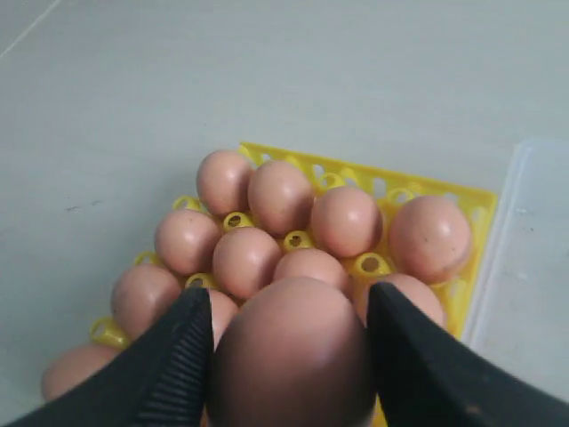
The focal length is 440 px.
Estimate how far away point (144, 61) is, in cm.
49.5
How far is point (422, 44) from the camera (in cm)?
38.3
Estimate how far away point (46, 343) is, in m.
0.318
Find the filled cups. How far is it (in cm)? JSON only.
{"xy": [280, 197], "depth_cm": 25.6}
